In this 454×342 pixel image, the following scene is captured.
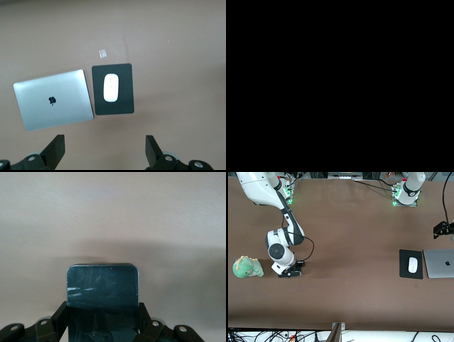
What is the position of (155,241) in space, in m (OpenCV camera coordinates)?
(0.059, -0.022, 0.194)

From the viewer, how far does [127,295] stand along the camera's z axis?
14.2cm

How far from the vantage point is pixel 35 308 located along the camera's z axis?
0.678 ft

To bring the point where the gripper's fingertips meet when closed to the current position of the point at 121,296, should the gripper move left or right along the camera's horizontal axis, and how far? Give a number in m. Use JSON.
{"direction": "right", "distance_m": 0.019}

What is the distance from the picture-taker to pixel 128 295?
142mm

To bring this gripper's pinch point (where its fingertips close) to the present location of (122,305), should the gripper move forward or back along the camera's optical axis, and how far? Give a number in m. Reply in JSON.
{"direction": "back", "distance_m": 0.021}

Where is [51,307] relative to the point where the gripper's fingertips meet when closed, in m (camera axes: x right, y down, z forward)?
(-0.084, 0.016, 0.044)

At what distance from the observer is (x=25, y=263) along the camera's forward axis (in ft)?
0.628

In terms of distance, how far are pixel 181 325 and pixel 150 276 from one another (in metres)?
0.103

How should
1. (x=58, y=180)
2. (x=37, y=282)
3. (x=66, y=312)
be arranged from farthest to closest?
(x=37, y=282)
(x=58, y=180)
(x=66, y=312)

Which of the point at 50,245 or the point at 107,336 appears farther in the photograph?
the point at 50,245

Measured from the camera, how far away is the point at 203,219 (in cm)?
19.0

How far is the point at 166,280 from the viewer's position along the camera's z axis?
0.679 ft

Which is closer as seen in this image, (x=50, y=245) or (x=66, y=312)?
(x=66, y=312)

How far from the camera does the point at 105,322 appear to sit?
0.143 metres

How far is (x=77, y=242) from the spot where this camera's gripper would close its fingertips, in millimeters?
93

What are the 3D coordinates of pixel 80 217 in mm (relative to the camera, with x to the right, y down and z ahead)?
(-45, -53, 182)

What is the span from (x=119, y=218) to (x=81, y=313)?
126mm

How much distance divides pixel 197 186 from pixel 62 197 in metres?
0.180

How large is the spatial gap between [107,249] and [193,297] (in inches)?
6.15

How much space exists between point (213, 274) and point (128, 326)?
0.161 meters

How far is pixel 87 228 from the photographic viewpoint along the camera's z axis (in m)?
0.185

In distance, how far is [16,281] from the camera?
0.644 feet

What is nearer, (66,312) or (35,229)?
(66,312)

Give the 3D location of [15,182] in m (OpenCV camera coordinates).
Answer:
(-0.123, -0.094, 0.169)

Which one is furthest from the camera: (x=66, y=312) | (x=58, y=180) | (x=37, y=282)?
(x=37, y=282)

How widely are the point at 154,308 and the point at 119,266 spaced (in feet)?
0.388
